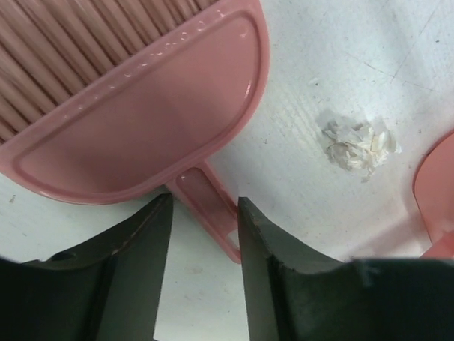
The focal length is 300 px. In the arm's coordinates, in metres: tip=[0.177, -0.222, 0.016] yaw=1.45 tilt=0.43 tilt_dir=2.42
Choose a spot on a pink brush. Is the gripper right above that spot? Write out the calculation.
Pink brush: at (135, 112)
Spot straight below the gripper: (202, 197)
Offset right in the picture: about -0.027 m
Offset up in the picture: about 0.049 m
Picture right, in the arm's axes = (cos(yaw), sin(yaw)) = (cos(1.45), sin(1.45)) = (0.121, 0.993)
Picture up, in the arm's axes = (-sin(yaw), cos(yaw)) = (-0.993, 0.121)
Move = offset right * picture right + offset up * picture up = -0.027 * (0.121, 0.993) + 0.049 * (-0.993, 0.121) = (-0.052, -0.021) m
Goal = tip + move = (0.177, -0.222) + (-0.052, -0.021) = (0.125, -0.243) m
Length of the move = sqrt((-0.052)^2 + (-0.021)^2) = 0.056 m
Lined up (within 0.02 m)? 0.056 >= 0.02, so no
